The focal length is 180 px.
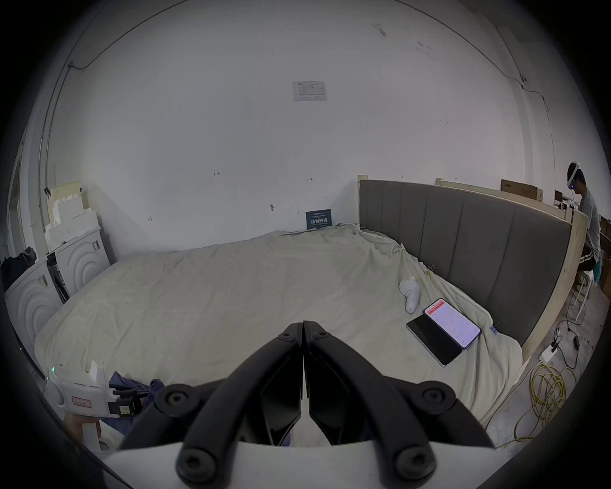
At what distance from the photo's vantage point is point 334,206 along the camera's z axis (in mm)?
1251

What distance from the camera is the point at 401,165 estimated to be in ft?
3.959

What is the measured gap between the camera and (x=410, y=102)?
1.014 metres

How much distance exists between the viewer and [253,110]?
943 mm

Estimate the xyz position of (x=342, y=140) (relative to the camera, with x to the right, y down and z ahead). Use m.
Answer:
(0.254, -0.719, 1.095)

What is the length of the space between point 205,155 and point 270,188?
515 millimetres

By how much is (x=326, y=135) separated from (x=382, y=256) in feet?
2.914

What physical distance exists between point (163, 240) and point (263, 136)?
3.539ft

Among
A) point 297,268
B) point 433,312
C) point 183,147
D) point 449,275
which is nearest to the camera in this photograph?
point 433,312

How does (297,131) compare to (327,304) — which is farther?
(297,131)

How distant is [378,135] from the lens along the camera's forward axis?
3.629 ft

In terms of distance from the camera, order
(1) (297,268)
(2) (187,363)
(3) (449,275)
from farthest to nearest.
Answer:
(1) (297,268)
(3) (449,275)
(2) (187,363)

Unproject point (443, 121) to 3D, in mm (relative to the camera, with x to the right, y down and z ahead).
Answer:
(1272, -1145, 1084)

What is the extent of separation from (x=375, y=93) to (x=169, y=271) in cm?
179.4

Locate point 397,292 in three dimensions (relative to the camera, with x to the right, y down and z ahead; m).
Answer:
(0.276, 0.144, 0.491)

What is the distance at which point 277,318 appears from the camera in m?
0.464

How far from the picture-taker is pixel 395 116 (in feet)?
3.468

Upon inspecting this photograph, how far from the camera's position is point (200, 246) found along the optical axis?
3.921 ft

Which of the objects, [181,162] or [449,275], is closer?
[449,275]

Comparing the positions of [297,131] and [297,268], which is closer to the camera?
[297,268]

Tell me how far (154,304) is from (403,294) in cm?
87.5

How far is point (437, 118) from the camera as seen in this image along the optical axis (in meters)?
1.075

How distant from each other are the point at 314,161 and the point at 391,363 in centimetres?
116.1
